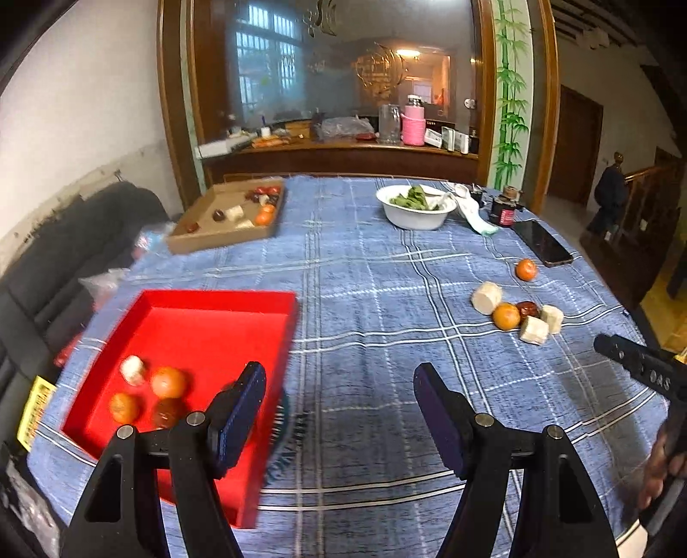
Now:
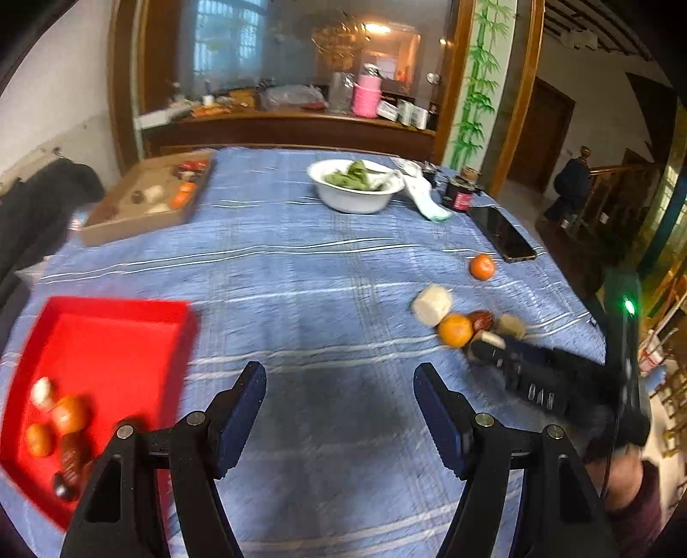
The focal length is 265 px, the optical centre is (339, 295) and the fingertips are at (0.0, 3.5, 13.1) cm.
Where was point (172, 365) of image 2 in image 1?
[282, 343]
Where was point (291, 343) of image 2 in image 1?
[378, 326]
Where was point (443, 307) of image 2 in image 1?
[496, 297]
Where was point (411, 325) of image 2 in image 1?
[471, 314]
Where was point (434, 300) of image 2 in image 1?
[488, 292]
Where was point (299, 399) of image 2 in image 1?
[387, 367]
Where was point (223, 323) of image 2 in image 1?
[320, 312]
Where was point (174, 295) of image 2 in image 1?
[276, 290]
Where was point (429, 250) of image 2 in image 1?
[481, 258]
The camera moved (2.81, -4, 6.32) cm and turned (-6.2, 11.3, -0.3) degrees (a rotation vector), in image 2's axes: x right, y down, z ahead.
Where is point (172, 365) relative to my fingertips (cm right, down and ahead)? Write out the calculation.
Match in image 1: (282, 343)
Lens distortion: too large to triangulate
Depth ≈ 16.9 cm
Right of the camera ≈ -12.9 cm
Down from the camera ≈ 5.4 cm
Offset = (right, down, depth) − fingertips = (-12.9, 5.4, 16.9) − (0.0, 3.5, 13.1) = (-12.9, 1.9, 3.8) cm
Would closing now pinch that exact spot? no
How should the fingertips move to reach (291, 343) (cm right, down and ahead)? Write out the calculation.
Match in image 1: (378, 326)
Lens distortion: small
With the camera's turn undone = (378, 326) rotated by (6.2, -11.3, 0.3) degrees = (325, 297)
Parallax in y = 297 − 343 = -46 px
Pixels from centre = 297 − 295 = 2 px
Depth = (focal length × move down − pixels from centre × move ahead) / parallax = (265 × (-4) − 2 × 6.32) / (-46) = (-1060 − 12.64) / (-46) = -1072.64 / (-46) = 23.3 cm
Right of the camera = (x − centre x) × depth / focal length = (291 − 339) × 23.3 / 265 = -4.2 cm
Down from the camera = (y − centre y) × depth / focal length = (343 − 295) × 23.3 / 265 = 4.2 cm
Offset = (right, down, depth) − fingertips = (-4.2, 4.2, 23.3) − (0.0, 3.5, 13.1) = (-4.2, 0.7, 10.2) cm
Would closing now pinch that exact spot? no
